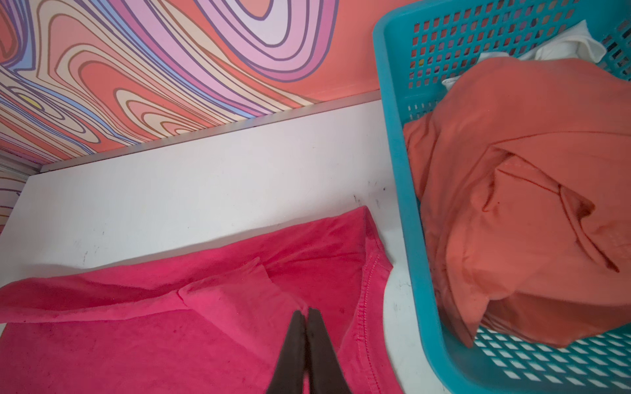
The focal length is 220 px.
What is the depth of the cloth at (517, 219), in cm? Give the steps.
Real size: about 24.8 cm
Edges: (517, 59), (517, 335)
Size in the image = 335 - 59 = 276 px
Distance = focal length * real size / size in the image = 220 * 24.8 / 276 = 19.8 cm
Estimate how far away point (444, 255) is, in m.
0.20
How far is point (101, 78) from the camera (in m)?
0.37
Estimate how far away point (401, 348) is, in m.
0.23
